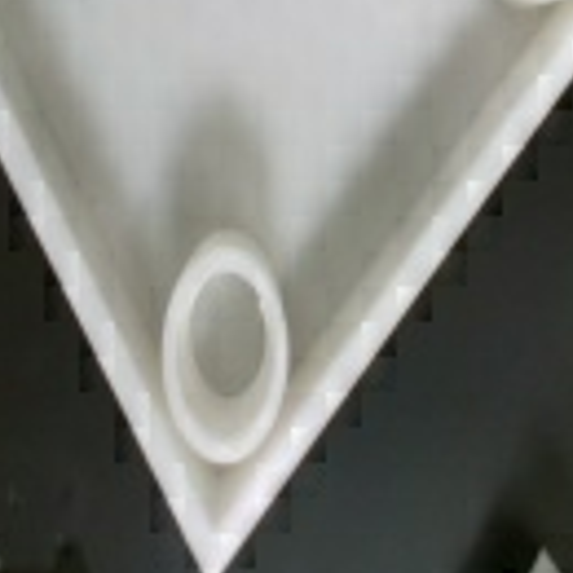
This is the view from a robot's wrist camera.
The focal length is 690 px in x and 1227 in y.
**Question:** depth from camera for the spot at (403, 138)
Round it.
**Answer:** 21 cm

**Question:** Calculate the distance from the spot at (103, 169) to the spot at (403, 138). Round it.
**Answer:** 9 cm

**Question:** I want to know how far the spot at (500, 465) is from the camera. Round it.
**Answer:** 22 cm

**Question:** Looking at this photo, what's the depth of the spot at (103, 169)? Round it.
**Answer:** 21 cm

